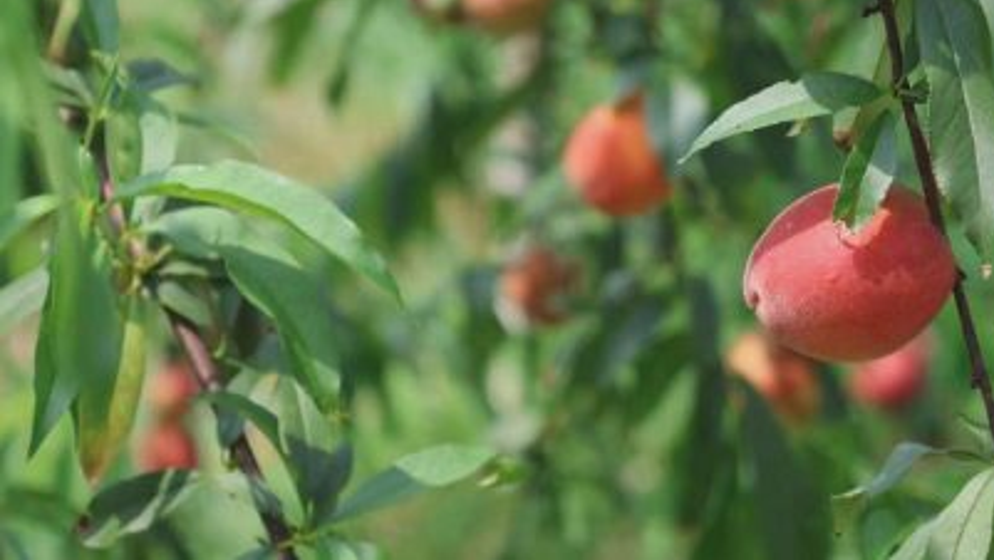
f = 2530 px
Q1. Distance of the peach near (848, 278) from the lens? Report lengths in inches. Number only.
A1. 33.8

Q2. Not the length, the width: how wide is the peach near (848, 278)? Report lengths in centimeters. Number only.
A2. 7.3

